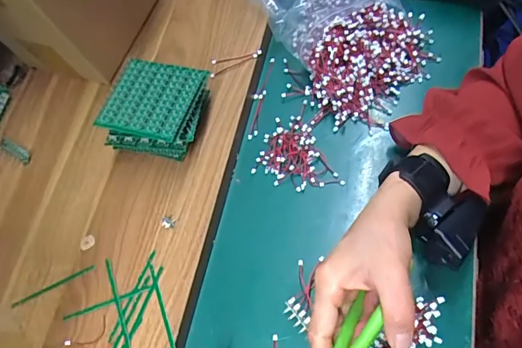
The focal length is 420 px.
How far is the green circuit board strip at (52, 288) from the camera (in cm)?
41.8
